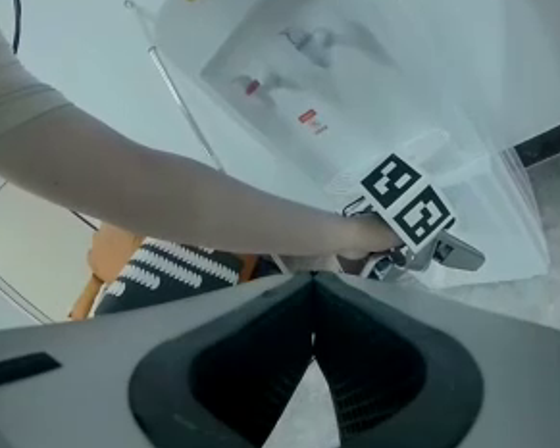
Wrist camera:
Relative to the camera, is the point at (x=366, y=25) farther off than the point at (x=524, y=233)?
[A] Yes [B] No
[B]
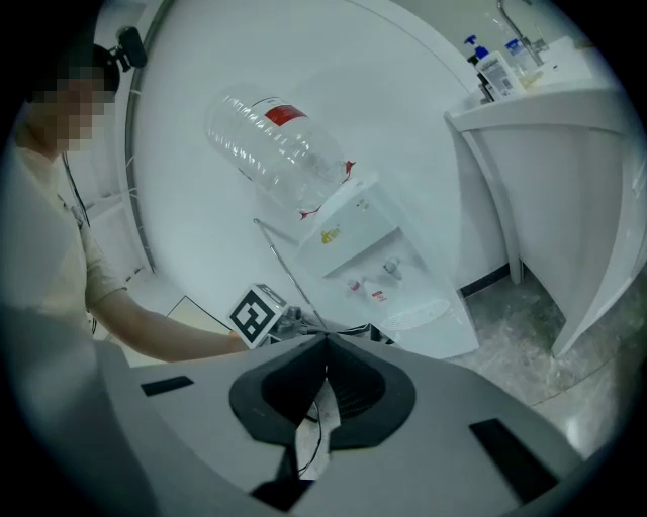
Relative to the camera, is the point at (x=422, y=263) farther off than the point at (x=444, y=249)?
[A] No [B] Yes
[A]
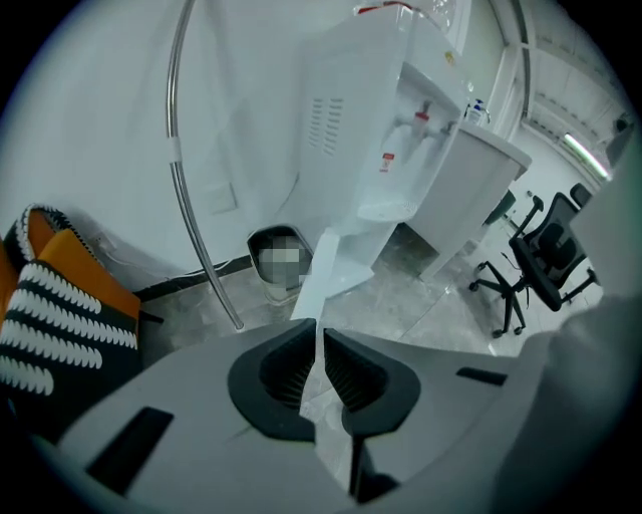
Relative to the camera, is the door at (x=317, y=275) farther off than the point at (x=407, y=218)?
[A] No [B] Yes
[A]
